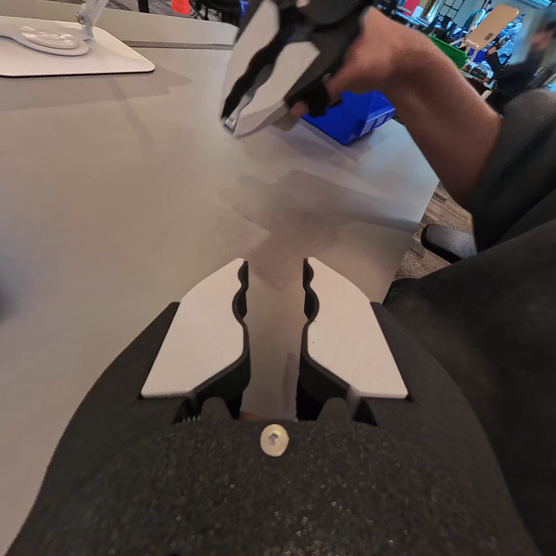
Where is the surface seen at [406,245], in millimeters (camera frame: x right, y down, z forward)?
(172, -43, 311)

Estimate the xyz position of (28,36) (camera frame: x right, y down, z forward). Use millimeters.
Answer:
(-334, -323, 312)

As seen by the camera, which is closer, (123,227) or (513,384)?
(513,384)

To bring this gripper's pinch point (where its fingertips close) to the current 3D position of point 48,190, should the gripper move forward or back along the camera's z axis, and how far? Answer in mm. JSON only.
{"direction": "forward", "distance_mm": 59}

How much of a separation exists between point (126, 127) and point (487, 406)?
440 millimetres

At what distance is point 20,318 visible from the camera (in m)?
0.144

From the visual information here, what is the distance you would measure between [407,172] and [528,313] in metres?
0.374

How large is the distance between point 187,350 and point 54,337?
0.433 feet

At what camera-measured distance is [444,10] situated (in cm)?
451.6

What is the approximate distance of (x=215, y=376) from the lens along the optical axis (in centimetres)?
6.5

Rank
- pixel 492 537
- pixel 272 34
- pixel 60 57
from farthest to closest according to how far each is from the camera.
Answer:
1. pixel 60 57
2. pixel 272 34
3. pixel 492 537

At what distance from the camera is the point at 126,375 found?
6.6cm

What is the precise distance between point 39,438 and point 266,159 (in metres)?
0.346

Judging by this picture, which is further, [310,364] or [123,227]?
[123,227]

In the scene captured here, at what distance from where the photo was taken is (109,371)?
2.62 inches

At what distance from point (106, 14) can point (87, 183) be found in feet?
1.740

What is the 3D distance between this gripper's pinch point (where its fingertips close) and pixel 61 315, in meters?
0.144

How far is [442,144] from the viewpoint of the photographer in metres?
0.285

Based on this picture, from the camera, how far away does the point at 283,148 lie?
0.366 m

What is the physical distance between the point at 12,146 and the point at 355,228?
361 millimetres

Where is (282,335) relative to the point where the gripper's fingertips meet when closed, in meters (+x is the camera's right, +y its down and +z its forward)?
(0.005, 0.056, 0.045)

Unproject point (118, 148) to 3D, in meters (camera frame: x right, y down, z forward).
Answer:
(-0.176, -0.143, 0.257)

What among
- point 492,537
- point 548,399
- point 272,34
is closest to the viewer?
point 492,537

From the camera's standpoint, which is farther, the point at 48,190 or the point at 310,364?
the point at 48,190

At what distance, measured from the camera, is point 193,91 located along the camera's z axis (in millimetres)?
386

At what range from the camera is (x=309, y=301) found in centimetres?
10.1

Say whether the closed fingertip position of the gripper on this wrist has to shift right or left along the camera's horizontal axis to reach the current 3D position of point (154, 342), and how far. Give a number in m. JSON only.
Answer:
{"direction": "left", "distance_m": 0.039}
